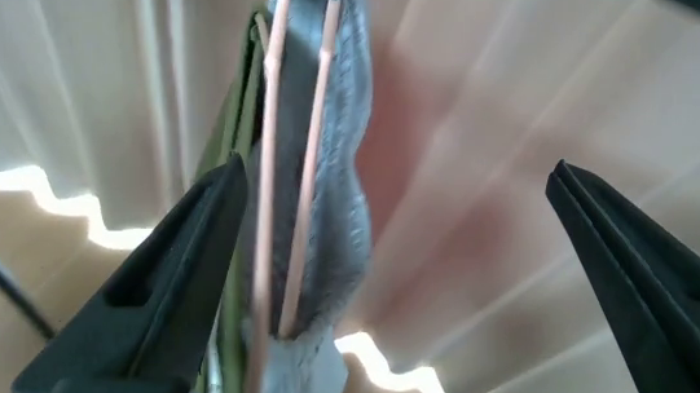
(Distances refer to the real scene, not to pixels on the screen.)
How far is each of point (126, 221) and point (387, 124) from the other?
2.405 feet

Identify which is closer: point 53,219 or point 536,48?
point 536,48

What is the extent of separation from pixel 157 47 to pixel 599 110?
0.560 m

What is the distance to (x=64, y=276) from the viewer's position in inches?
37.32

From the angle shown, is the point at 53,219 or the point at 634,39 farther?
the point at 53,219

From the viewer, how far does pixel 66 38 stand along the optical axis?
0.589m

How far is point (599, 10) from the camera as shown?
1.224 feet

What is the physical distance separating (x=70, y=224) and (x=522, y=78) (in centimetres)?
102.4

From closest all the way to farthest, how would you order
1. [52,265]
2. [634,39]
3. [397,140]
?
[634,39] < [397,140] < [52,265]

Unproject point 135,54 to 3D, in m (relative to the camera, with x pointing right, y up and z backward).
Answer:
(-0.297, 0.196, -0.591)

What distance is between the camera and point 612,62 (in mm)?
407

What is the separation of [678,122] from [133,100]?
726 millimetres

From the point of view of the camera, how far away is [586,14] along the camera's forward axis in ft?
1.245

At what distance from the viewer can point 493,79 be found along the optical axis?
0.458 meters

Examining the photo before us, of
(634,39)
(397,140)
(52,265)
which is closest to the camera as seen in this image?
(634,39)

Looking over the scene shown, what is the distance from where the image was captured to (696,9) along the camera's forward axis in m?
0.347

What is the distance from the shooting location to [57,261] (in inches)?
37.81

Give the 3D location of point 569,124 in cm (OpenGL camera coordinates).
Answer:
(25.6, 8.4, -47.8)

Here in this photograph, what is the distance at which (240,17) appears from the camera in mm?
489

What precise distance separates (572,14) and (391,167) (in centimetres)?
29.6

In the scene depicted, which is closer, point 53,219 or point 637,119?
point 637,119

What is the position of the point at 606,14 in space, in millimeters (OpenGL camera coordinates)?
(237, 168, -375)

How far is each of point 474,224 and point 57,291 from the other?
34.91 inches
